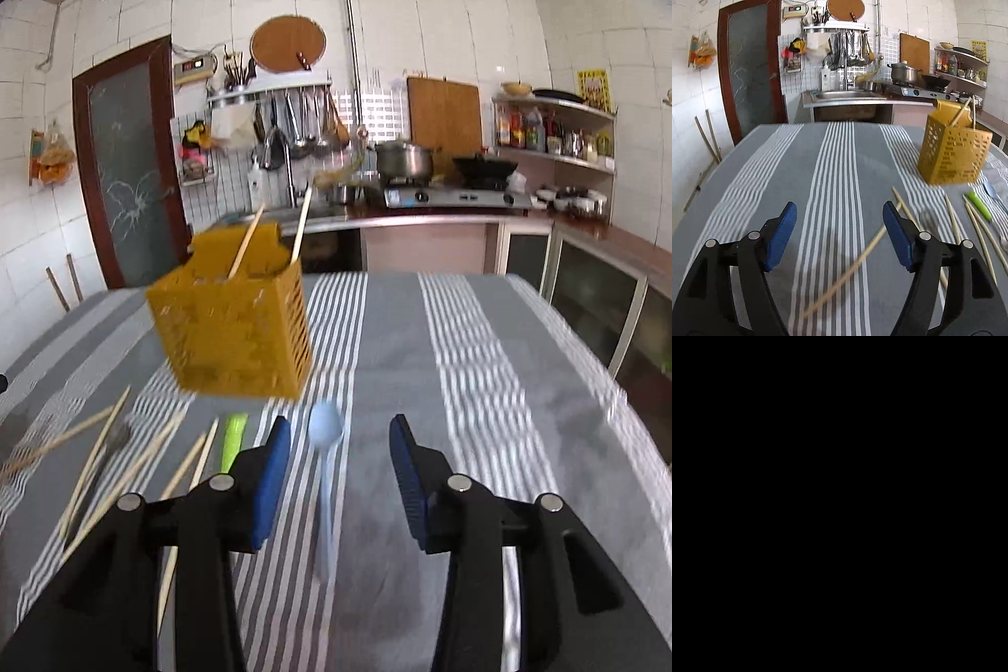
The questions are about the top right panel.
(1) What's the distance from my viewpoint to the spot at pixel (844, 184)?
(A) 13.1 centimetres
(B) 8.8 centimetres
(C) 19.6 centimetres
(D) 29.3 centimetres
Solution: D
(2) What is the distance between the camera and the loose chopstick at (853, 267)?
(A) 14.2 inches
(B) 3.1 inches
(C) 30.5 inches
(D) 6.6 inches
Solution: D
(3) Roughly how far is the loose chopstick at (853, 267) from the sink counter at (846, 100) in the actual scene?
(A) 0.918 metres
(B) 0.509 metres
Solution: A
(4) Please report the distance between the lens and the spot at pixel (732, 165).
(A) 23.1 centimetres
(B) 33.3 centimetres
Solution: B
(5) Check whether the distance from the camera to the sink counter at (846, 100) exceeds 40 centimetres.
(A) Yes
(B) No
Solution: A
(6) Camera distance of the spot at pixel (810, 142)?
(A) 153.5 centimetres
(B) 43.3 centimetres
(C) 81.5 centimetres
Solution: B
